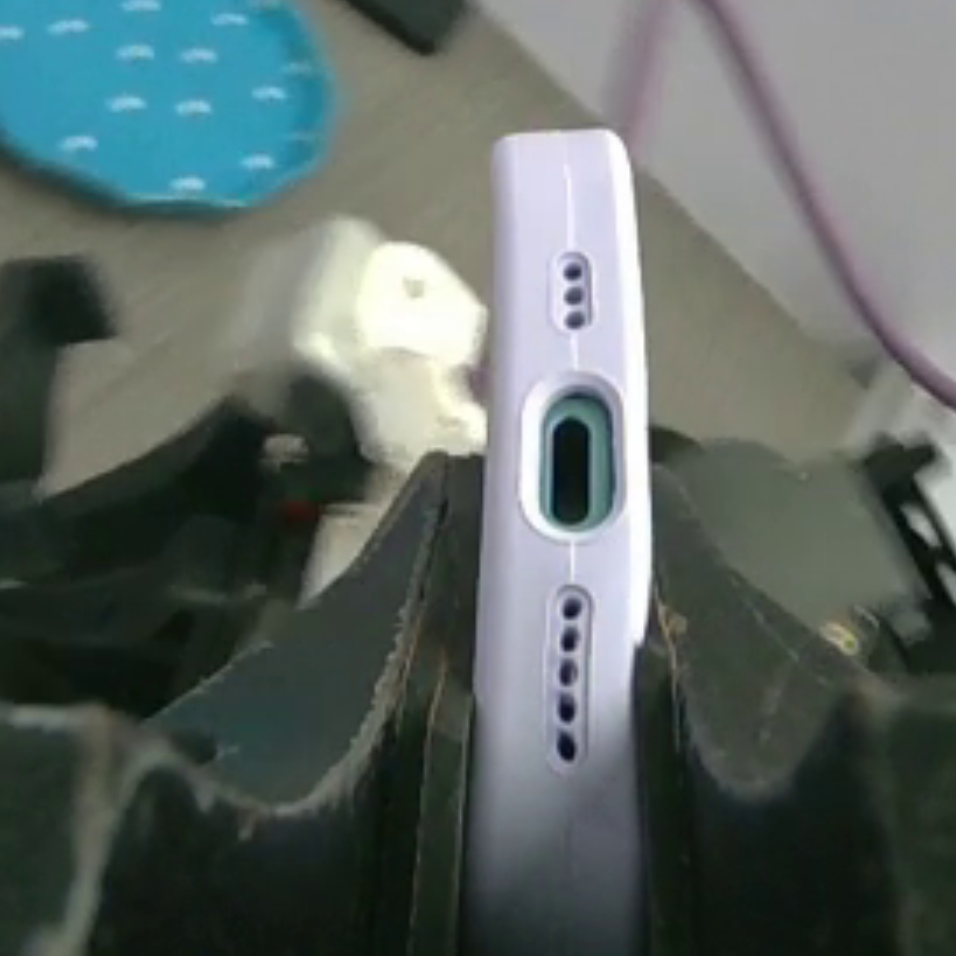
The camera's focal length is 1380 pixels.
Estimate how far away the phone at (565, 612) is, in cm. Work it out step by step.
Actual size ≈ 1.2 cm
Endpoints: (477, 611), (648, 613)
Size in pixels = √((648 − 477)² + (613 − 611)²) = 171 px
Distance from the camera = focal length × actual size / size in pixels = 1380 × 1.2 / 171 = 9.7 cm
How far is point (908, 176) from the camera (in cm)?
82.5
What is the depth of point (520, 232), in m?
0.113
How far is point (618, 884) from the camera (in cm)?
8.6
